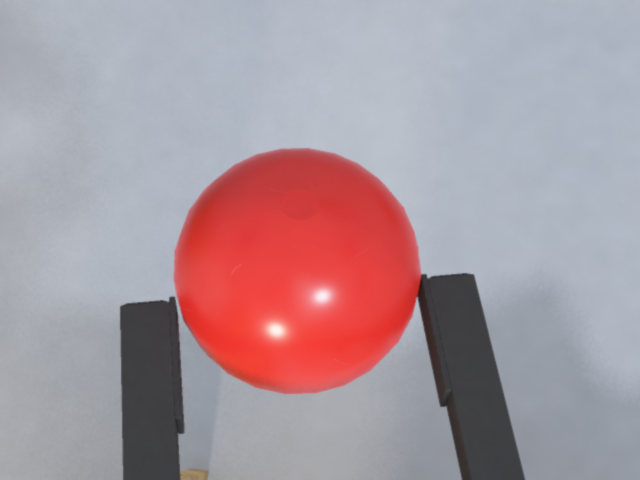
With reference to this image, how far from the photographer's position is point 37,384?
111.1cm

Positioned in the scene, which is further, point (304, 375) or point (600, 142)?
point (600, 142)

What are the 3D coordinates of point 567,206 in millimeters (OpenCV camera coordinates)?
(286, -39, 1147)

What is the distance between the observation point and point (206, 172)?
3.790 feet

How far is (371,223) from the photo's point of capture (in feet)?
0.853

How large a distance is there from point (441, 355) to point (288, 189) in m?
0.062

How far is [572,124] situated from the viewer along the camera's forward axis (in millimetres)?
1165

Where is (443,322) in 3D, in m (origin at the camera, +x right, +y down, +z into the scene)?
(0.034, 0.023, 0.276)

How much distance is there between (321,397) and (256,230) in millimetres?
873

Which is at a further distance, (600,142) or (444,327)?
(600,142)

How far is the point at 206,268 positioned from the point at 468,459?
0.083m

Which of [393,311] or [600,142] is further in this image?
[600,142]

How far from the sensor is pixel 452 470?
1.094 m

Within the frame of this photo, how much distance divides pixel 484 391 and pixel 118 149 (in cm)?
95.0

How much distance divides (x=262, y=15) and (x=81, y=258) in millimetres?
359

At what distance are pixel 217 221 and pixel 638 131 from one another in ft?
3.267

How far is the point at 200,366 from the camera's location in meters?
1.115

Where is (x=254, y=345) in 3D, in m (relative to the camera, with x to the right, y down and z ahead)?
(-0.017, 0.027, 0.256)

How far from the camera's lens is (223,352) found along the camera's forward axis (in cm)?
26.4

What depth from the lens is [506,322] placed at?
112.3 centimetres

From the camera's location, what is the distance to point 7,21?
3.902ft
